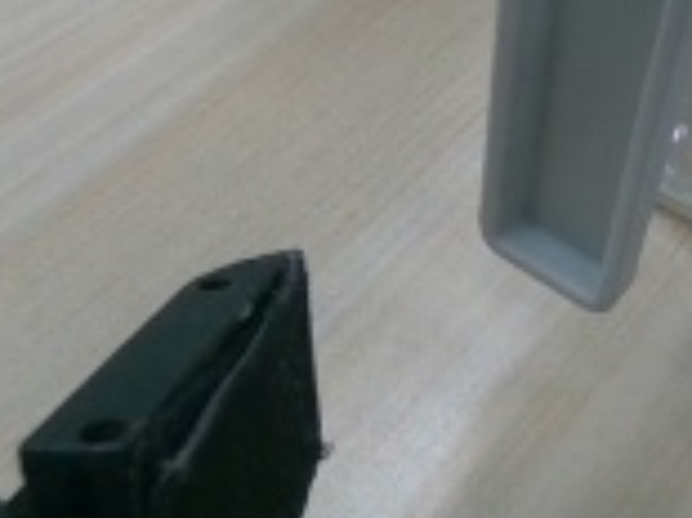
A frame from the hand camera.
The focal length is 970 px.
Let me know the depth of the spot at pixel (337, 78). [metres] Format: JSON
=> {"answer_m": 0.189}
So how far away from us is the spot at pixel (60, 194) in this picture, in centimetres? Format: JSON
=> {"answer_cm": 17.7}
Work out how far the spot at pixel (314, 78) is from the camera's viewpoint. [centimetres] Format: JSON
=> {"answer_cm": 18.9}
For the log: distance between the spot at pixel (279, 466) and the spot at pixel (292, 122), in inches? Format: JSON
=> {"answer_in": 3.9}
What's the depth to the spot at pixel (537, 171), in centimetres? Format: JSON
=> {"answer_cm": 12.0}
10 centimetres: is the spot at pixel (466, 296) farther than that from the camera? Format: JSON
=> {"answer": true}
